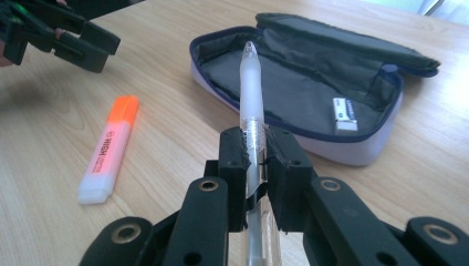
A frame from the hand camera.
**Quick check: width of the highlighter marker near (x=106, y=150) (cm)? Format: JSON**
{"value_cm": 2.4}

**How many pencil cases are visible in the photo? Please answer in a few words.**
One pencil case.

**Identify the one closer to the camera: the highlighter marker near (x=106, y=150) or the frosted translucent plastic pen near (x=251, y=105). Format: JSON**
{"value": "frosted translucent plastic pen"}

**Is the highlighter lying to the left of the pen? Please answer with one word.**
Yes

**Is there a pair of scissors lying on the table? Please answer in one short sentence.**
No, there are no scissors on the table.

